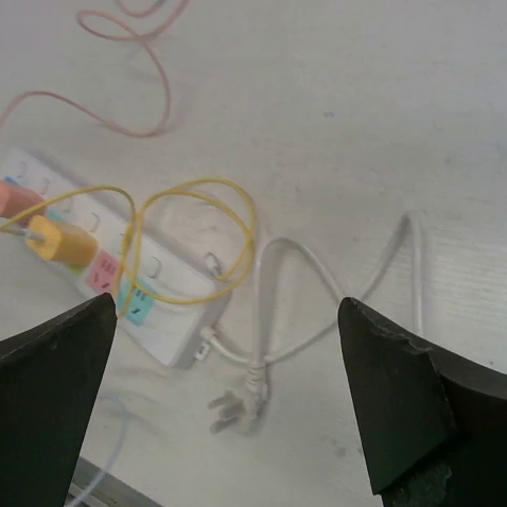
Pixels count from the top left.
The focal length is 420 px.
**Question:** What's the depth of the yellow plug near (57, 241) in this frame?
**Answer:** I'd estimate 335 millimeters.

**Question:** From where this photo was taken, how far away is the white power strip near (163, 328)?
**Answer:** Roughly 336 millimeters.

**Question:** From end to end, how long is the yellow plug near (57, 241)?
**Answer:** around 55 millimeters

